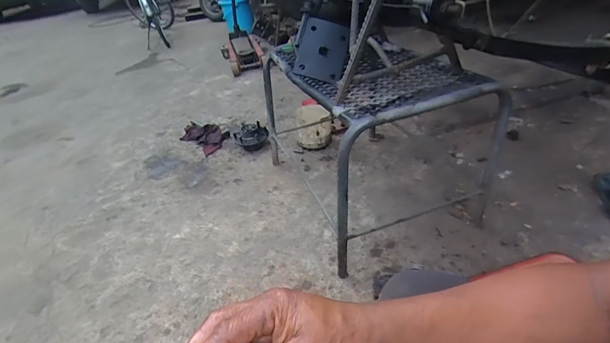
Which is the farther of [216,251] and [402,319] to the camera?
[216,251]

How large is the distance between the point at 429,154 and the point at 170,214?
969 millimetres

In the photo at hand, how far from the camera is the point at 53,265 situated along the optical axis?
1.10m

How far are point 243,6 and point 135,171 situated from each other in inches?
60.57

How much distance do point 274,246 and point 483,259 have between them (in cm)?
59.3

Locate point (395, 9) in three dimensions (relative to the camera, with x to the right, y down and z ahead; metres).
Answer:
(0.324, -0.576, 1.256)

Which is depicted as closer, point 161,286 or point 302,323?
point 302,323

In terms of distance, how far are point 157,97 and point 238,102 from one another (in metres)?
0.56

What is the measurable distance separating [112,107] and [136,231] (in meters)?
1.13

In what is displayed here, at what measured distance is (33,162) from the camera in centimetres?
161.4

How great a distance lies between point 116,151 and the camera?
1.65m

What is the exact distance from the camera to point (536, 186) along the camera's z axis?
1145 mm

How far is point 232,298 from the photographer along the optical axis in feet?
3.08

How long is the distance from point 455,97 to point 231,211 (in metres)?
0.80

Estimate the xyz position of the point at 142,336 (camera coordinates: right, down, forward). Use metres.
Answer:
(-0.410, 0.415, 0.887)

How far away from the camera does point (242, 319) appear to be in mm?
265

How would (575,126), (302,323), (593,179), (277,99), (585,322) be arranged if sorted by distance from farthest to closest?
(277,99), (575,126), (593,179), (585,322), (302,323)

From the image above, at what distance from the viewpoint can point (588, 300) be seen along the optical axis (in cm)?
30.7

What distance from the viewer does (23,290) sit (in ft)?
3.38

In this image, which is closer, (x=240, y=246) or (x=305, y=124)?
(x=240, y=246)

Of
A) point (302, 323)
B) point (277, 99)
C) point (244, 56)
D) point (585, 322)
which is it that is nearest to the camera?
point (302, 323)

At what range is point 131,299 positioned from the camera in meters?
0.97

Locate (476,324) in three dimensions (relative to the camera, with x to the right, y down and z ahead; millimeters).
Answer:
(145, 129, 297)
